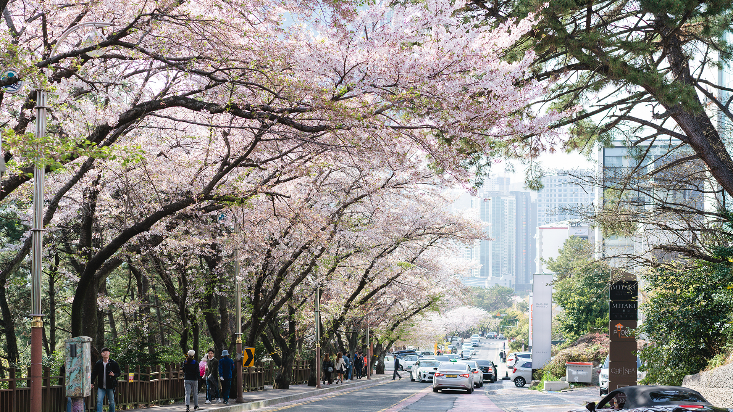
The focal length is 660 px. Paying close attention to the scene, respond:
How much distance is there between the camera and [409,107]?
10.1 metres

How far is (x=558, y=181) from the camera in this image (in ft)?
55.4

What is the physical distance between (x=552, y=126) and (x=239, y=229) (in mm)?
10594

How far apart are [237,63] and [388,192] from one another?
12526 millimetres

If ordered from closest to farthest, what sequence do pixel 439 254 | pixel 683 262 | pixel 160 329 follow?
pixel 683 262
pixel 160 329
pixel 439 254

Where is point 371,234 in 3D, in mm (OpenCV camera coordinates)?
(214, 1196, 27234)

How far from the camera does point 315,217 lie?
2005cm

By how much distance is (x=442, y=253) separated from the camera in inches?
1734

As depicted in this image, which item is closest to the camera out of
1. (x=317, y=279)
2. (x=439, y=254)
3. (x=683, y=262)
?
(x=683, y=262)

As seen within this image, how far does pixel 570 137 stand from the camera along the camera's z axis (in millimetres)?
15945

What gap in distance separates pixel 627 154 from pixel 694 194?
21.2m

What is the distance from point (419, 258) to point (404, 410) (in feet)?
66.3

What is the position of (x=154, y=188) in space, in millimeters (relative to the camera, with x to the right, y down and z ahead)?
(-6124, -502, 18953)

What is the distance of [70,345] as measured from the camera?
1325 cm

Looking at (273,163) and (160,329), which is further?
(160,329)

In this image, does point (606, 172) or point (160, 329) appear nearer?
point (606, 172)

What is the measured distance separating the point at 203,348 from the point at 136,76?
17.9 meters

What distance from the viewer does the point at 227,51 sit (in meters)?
11.5

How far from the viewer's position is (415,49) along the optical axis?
9883mm

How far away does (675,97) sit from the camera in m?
12.1

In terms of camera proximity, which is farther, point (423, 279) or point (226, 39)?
point (423, 279)

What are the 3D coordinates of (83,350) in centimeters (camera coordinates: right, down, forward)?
(-573, 291, 1327)

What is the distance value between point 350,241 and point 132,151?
18635mm
